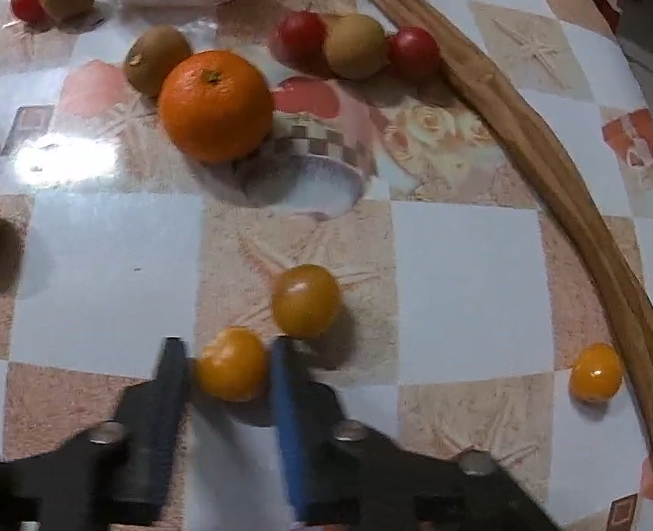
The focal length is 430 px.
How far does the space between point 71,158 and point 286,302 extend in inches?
3.90

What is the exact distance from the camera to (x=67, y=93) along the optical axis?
0.471ft

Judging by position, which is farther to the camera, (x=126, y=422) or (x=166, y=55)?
(x=166, y=55)

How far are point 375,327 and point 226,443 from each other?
5.9 centimetres

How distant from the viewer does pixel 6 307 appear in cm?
11.7

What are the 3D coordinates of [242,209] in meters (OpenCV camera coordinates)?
(-0.028, -0.019, 0.141)

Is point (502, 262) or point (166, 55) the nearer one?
point (166, 55)

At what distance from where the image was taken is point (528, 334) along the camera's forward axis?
14.6 centimetres

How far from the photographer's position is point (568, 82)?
18.8 centimetres

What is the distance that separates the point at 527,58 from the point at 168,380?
0.717 ft

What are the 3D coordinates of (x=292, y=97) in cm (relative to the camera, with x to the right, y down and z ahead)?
(-1.1, -6.5, 15.8)

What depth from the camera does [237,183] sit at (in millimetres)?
144

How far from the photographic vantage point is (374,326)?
138 millimetres

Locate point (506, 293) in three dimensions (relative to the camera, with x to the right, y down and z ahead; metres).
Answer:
(0.068, 0.011, 0.149)

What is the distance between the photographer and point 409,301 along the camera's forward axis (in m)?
0.142

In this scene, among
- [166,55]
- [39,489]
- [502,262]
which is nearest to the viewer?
[39,489]

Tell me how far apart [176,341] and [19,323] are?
6.1 centimetres

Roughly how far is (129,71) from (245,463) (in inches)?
5.58

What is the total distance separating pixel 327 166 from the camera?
5.95 inches

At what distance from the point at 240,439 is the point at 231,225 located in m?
0.070

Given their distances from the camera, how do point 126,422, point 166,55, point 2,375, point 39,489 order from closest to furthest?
1. point 39,489
2. point 126,422
3. point 2,375
4. point 166,55

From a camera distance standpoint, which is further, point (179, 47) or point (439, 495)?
point (179, 47)

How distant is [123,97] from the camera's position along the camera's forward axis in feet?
0.481
